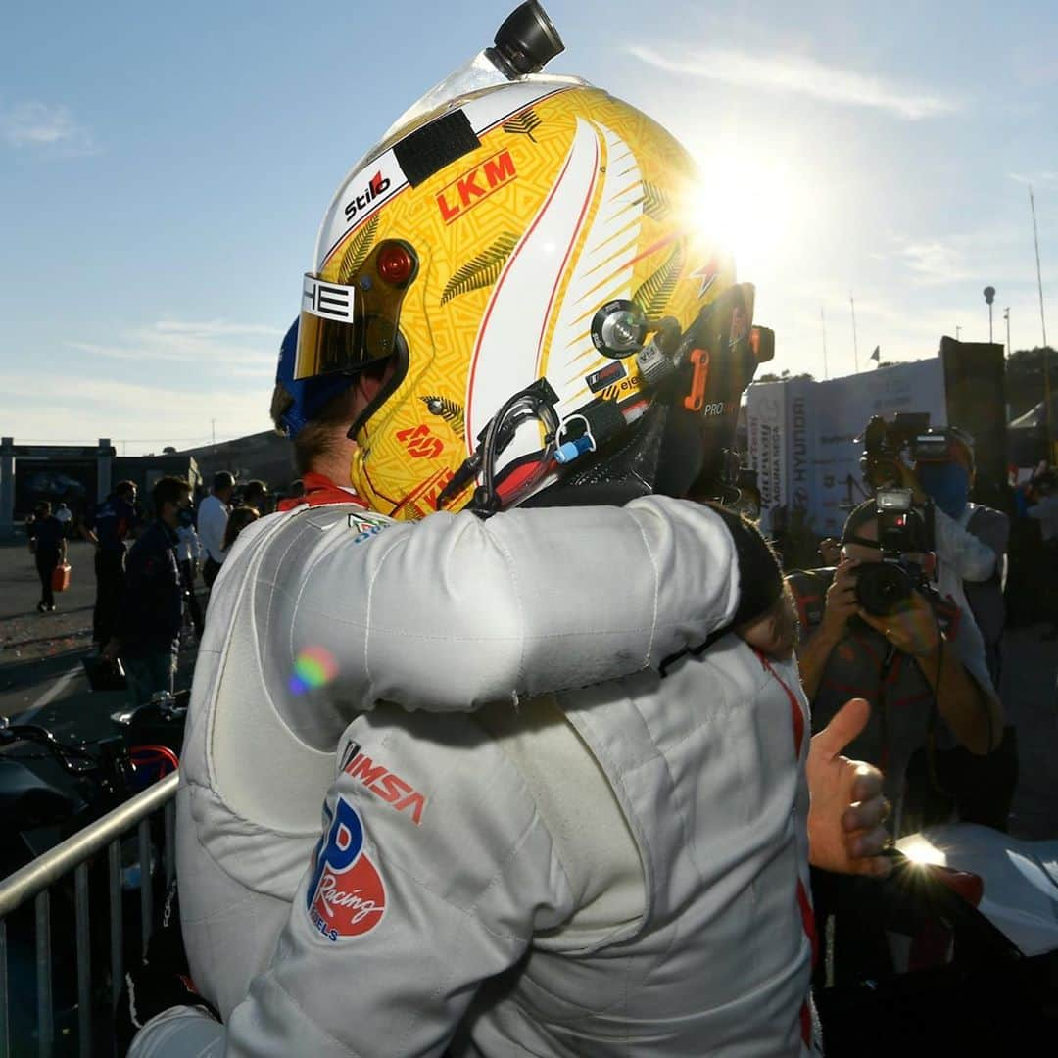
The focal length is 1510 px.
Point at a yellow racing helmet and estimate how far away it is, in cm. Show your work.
Location: (519, 296)
Edge pixels: (351, 432), (697, 186)
Size in the image = √((697 - 351)² + (432 - 186)²) = 425 px
Real size ≈ 33.3 cm
Depth = focal length · real size / size in the image = 1510 · 33.3 / 425 = 118.3 cm
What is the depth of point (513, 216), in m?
1.177
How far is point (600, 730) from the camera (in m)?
1.006
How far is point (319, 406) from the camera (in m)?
1.232
